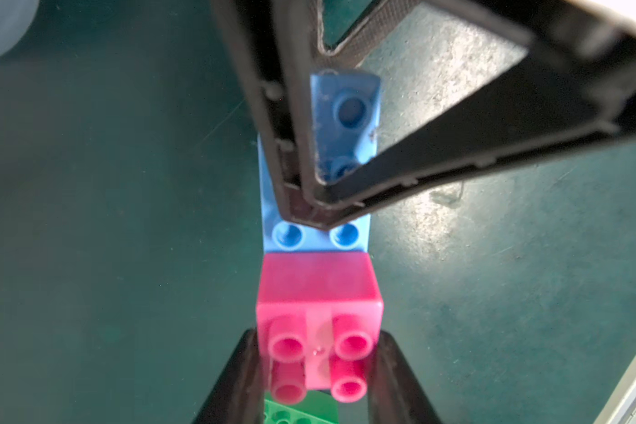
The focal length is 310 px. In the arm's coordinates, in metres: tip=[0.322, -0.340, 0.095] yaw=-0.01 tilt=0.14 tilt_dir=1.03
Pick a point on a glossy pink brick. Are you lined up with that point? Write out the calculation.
Glossy pink brick: at (319, 290)
Where the gripper would land: (320, 350)
Offset right in the image ≈ -0.001 m
Offset up in the image ≈ 0.028 m
Image right, in the arm's axes = (cos(yaw), sin(yaw)) = (cos(-0.01), sin(-0.01)) = (1.000, -0.010)
Image up, in the arm's axes = (-sin(yaw), cos(yaw)) = (0.010, 1.000)
Move = offset right × image right + offset up × image up = -0.001 × (1.000, -0.010) + 0.028 × (0.010, 1.000) = (-0.001, 0.028) m
Target = tip + move = (0.322, -0.340) + (-0.001, 0.028) = (0.321, -0.312) m
Length of the move = √((-0.001)² + 0.028²) = 0.028 m
Lined up (within 0.02 m)? 0.028 ≥ 0.02, so no
